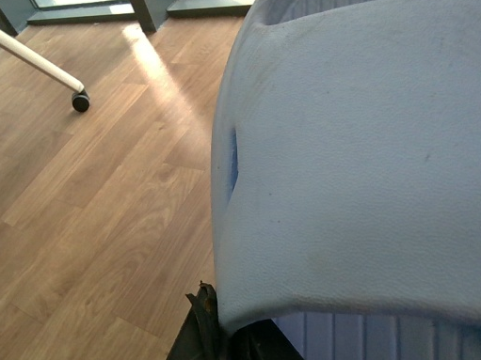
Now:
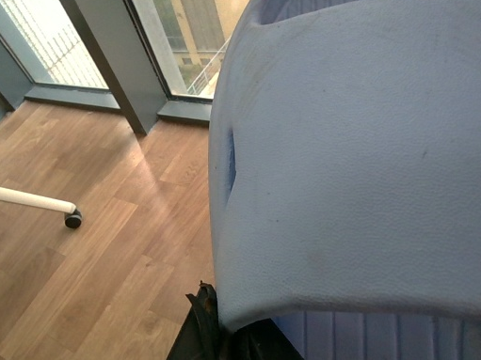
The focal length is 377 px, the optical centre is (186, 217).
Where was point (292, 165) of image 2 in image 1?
moved
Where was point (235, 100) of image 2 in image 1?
on the gripper
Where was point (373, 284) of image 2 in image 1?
on the gripper
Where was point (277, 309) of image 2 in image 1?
on the gripper
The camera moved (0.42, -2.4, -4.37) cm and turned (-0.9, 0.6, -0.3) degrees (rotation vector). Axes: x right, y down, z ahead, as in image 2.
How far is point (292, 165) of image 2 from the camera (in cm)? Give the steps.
In image 1: it moved, so can't triangulate
Depth ≈ 7.2 cm
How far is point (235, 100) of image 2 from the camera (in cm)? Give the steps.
In image 1: it moves with the camera, so can't triangulate
Depth ≈ 9.6 cm
